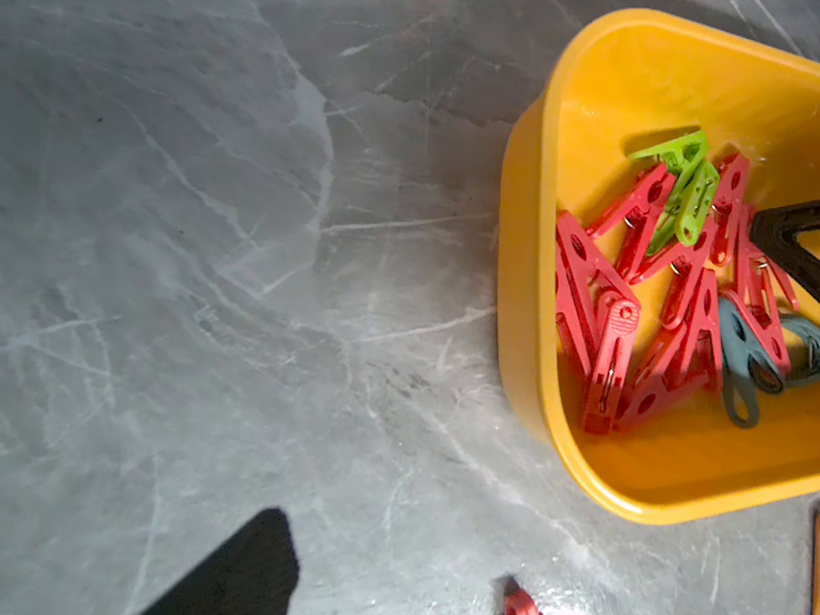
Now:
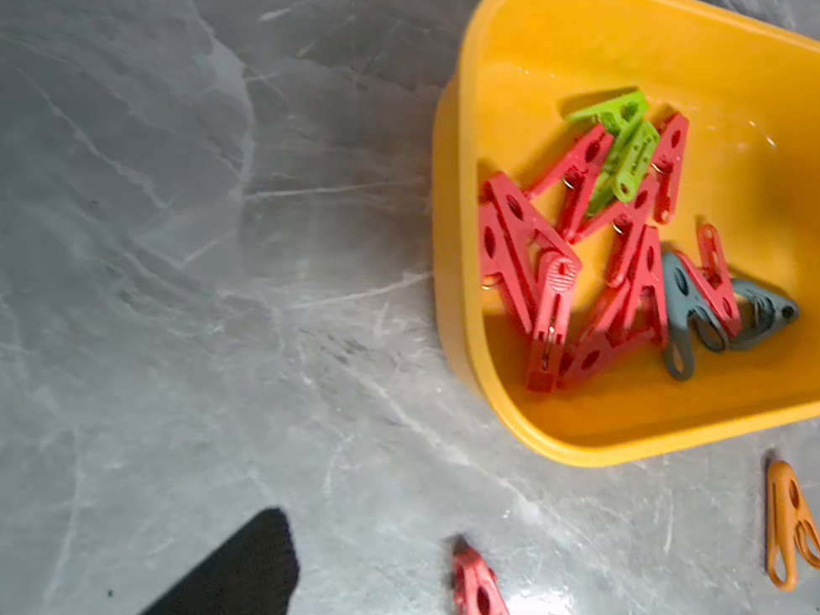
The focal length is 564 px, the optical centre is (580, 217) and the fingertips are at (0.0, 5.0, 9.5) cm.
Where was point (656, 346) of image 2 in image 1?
[711, 390]
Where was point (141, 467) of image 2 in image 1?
[214, 495]
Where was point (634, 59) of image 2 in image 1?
[701, 100]
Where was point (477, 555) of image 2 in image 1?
[528, 597]
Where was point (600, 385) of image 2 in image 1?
[655, 430]
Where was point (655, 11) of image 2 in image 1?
[729, 57]
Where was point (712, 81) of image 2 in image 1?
[776, 123]
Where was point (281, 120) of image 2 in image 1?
[358, 154]
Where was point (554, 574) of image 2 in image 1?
out of view
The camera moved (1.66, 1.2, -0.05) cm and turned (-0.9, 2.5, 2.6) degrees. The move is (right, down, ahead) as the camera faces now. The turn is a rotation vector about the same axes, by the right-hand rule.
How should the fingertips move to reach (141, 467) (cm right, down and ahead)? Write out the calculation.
Match in image 1: (214, 495)
Lens distortion: small
With the camera's turn undone = (214, 495) rotated by (0.9, -2.5, -2.6) degrees = (194, 509)
Disparity in x = 194 - 141 = 53 px
Pixels from centre = 194 - 580 = -386 px
Depth = (focal length * move right - pixels from centre * move ahead) / disparity = (564 * 1.66 - (-386) * (-0.05)) / 53 = (936.24 - 19.3) / 53 = 916.94 / 53 = 17.3 cm
Right of the camera ~ -13.5 cm
Down from the camera ~ 7.2 cm
Offset = (right, down, depth) - fingertips = (-13.5, 7.2, 17.3) - (0.0, 5.0, 9.5) = (-13.5, 2.2, 7.8) cm
Between the fingers? no
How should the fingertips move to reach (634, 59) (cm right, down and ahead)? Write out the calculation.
Match in image 1: (701, 100)
Lens distortion: small
With the camera's turn undone = (701, 100) rotated by (0.9, -2.5, -2.6) degrees = (670, 87)
Disparity in x = 670 - 634 = 36 px
Pixels from centre = 670 - 580 = 90 px
Depth = (focal length * move right - pixels from centre * move ahead) / disparity = (564 * 1.66 - 90 * (-0.05)) / 36 = (936.24 - (-4.5)) / 36 = 940.74 / 36 = 26.1 cm
Right of the camera ~ 2.5 cm
Down from the camera ~ -6.9 cm
Offset = (right, down, depth) - fingertips = (2.5, -6.9, 26.1) - (0.0, 5.0, 9.5) = (2.5, -11.9, 16.6) cm
Between the fingers? no
